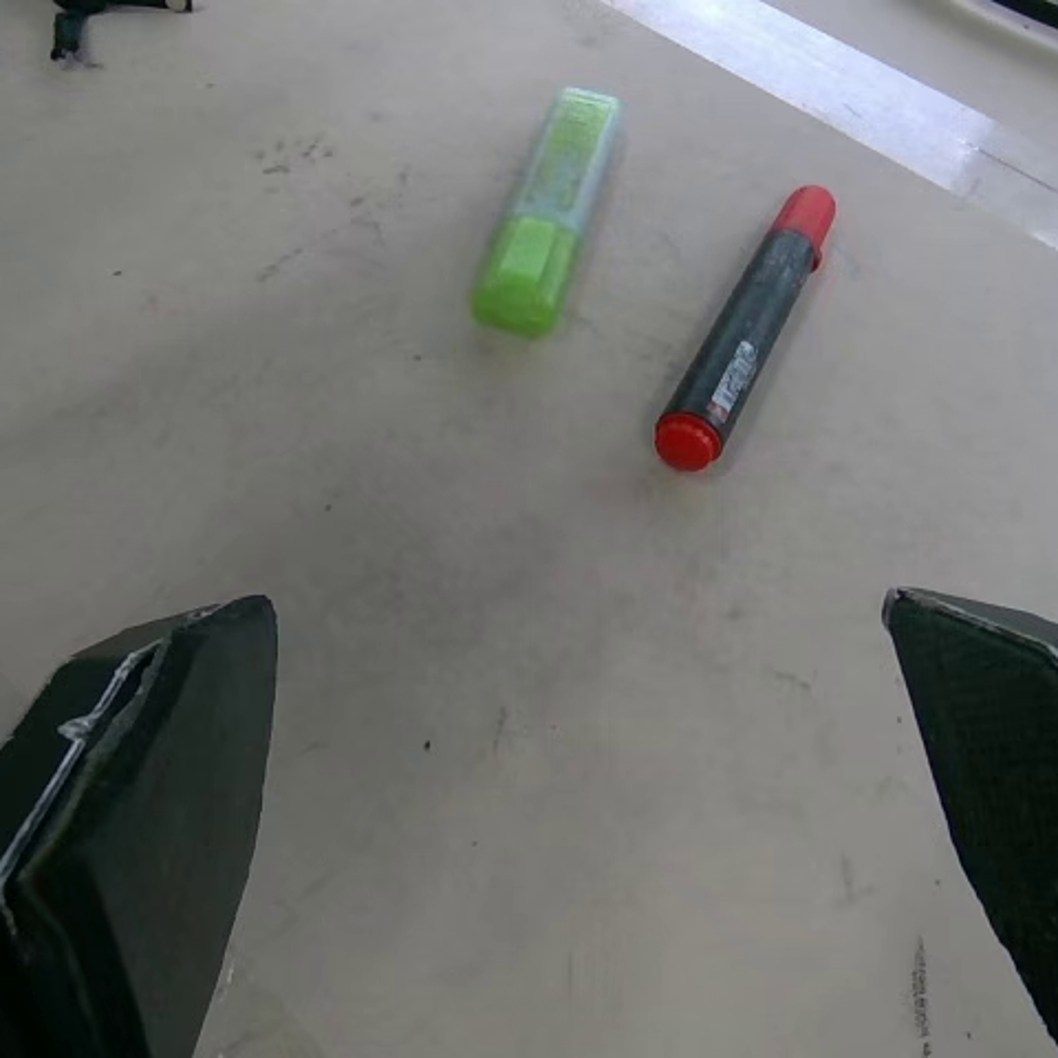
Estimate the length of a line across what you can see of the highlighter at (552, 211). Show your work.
Actual size ~ 2.2 cm
Edge pixels: (513, 198), (590, 224)
Size in the image = sqrt((590 - 513)**2 + (224 - 198)**2) = 81 px
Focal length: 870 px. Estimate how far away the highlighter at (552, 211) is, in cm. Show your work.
Depth = focal length * actual size / size in the image = 870 * 2.2 / 81 = 23.6 cm
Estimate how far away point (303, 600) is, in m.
0.185
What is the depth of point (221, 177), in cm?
24.1
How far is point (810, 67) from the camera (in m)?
0.287
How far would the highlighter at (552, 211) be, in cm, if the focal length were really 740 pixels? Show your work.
Depth = focal length * actual size / size in the image = 740 * 2.2 / 81 = 20.1 cm
